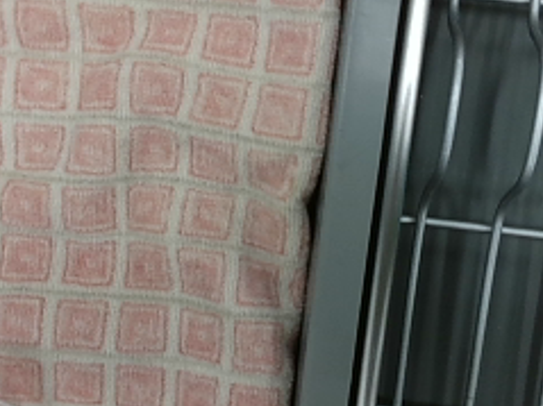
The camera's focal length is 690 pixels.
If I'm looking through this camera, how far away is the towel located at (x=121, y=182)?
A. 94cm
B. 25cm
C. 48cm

B.

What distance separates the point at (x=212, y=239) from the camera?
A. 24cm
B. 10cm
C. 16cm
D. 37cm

A.

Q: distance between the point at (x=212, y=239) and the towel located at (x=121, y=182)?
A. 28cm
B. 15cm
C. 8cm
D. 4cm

D.

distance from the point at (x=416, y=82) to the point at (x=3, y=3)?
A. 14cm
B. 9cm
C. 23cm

A.

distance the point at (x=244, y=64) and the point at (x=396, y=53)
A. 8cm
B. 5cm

B.

